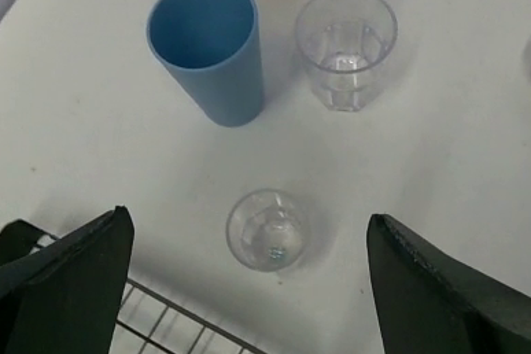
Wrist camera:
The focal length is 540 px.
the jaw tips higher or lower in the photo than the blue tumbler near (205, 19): lower
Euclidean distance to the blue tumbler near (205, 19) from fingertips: 342 millimetres
